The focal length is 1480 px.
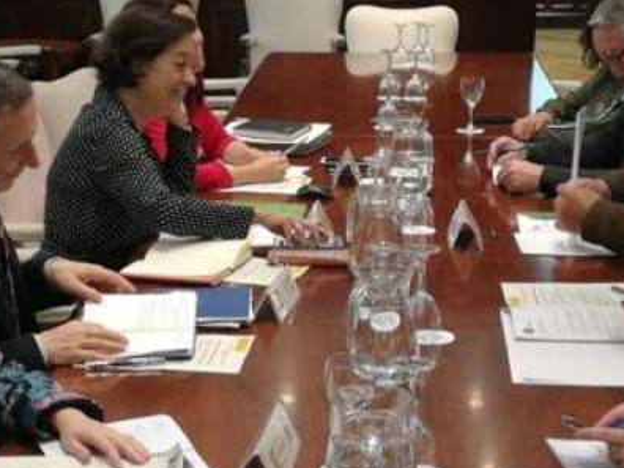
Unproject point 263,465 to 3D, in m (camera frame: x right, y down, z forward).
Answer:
(-0.06, 0.28, 1.80)

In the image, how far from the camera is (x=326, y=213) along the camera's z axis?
341 centimetres

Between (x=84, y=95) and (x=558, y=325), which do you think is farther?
(x=84, y=95)

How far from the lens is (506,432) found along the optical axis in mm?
2048

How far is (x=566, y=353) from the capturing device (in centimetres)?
239

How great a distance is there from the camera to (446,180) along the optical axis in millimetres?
3895

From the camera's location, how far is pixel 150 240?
328cm

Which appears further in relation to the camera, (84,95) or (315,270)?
(84,95)

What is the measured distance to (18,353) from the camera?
234 centimetres

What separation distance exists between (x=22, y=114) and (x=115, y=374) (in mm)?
579

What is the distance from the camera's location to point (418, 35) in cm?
627

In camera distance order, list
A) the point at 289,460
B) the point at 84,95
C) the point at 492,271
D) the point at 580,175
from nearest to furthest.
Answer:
the point at 289,460
the point at 492,271
the point at 580,175
the point at 84,95

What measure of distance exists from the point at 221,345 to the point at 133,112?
1173 millimetres

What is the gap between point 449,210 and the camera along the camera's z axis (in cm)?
353

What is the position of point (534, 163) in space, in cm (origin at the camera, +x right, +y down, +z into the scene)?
(63, -20, 419)

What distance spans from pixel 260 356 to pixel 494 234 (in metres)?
1.05

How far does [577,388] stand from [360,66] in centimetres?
372

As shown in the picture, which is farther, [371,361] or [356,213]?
[356,213]

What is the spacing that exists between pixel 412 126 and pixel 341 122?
631 millimetres

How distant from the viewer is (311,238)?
309cm

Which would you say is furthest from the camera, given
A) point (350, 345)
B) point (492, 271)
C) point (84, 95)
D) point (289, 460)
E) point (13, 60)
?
point (13, 60)

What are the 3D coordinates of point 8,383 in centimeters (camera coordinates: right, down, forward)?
(-43, 21, 208)

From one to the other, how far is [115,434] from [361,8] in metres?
4.66
